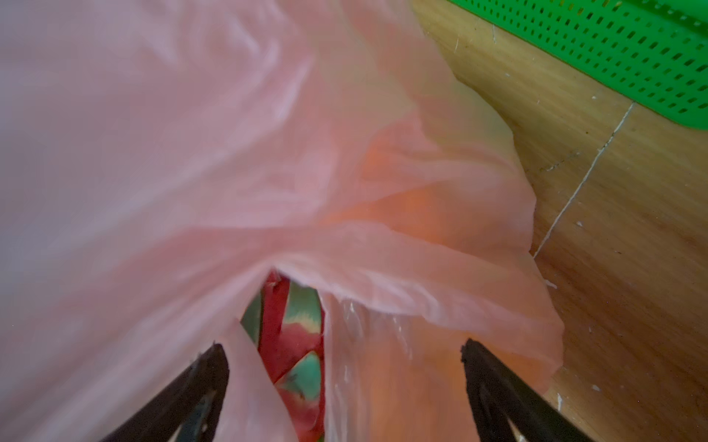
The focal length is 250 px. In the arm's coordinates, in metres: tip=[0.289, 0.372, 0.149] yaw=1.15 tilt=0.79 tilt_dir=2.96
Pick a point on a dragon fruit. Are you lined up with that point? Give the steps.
Dragon fruit: at (291, 344)
Where the gripper would land if lowered vertically: (378, 320)
Error right in the image ≈ -0.043 m
Error up in the image ≈ -0.006 m
Image right, in the arm's axes = (cos(yaw), sin(yaw)) = (cos(1.15), sin(1.15)) = (0.408, 0.913)
Image up, in the arm's axes = (-sin(yaw), cos(yaw)) = (-0.913, 0.408)
Move = error right × image right + error up × image up = -0.043 × (0.408, 0.913) + (-0.006) × (-0.913, 0.408) = (-0.012, -0.042) m
Goal = tip + move = (0.289, 0.372) + (-0.012, -0.042) = (0.277, 0.330) m
Distance to move = √((-0.012)² + (-0.042)²) = 0.044 m
Lined up (within 0.02 m)? 0.044 ≥ 0.02, so no
